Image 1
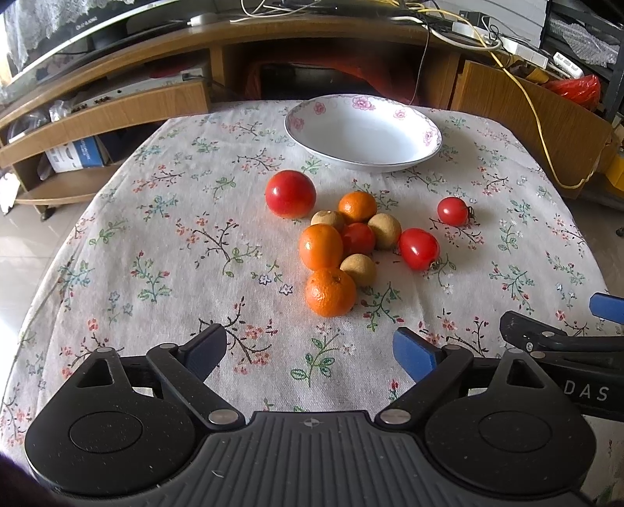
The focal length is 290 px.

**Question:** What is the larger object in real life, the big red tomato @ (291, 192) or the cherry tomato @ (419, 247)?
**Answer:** the big red tomato

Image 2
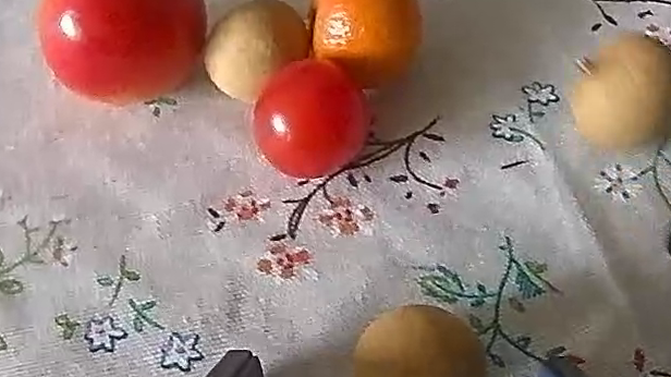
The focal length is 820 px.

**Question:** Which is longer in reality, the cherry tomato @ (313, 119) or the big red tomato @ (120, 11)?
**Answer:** the big red tomato

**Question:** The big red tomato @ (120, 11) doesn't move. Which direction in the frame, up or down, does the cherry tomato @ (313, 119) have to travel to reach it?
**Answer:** up

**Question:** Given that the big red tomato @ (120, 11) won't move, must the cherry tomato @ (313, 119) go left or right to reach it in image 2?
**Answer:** left

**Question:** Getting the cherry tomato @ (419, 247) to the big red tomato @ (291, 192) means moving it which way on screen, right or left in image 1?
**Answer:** left

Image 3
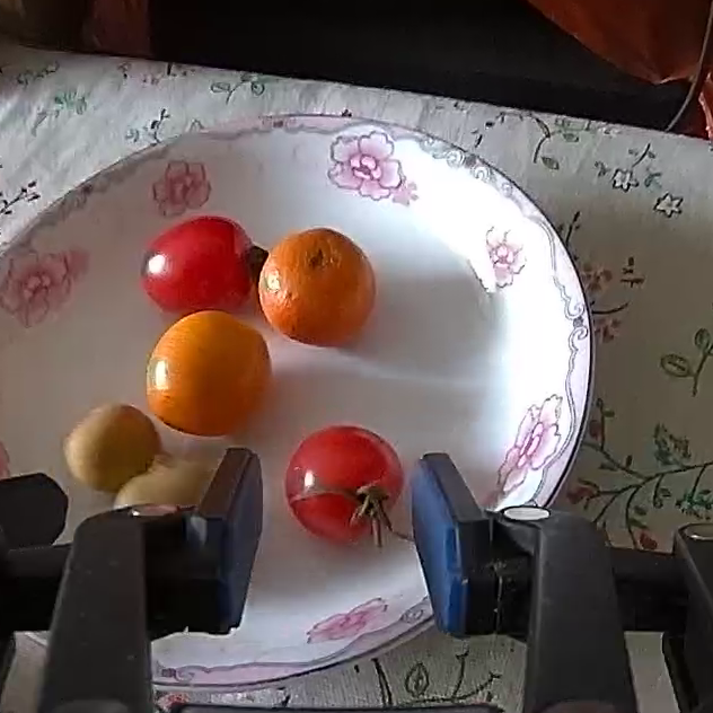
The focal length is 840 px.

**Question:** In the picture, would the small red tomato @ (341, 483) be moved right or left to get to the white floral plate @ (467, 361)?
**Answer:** right

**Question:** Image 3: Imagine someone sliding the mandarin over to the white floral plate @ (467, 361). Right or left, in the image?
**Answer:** right

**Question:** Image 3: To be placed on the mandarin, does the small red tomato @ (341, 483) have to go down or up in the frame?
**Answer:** up

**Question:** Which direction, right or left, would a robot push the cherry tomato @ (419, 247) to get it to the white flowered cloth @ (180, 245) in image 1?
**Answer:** left

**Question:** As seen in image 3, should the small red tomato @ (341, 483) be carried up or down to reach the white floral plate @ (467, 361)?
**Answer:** up

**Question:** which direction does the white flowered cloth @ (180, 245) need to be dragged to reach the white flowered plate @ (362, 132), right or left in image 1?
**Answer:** right

